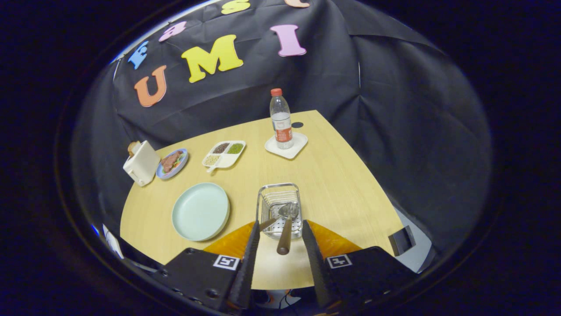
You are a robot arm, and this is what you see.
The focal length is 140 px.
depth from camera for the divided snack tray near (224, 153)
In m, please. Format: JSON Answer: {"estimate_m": 0.518}
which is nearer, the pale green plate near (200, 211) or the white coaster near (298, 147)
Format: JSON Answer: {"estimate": "pale green plate"}
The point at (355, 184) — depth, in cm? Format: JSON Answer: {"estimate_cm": 33.1}
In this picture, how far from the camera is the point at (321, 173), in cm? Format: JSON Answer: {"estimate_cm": 38.3}
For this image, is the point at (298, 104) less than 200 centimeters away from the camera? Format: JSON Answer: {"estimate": true}
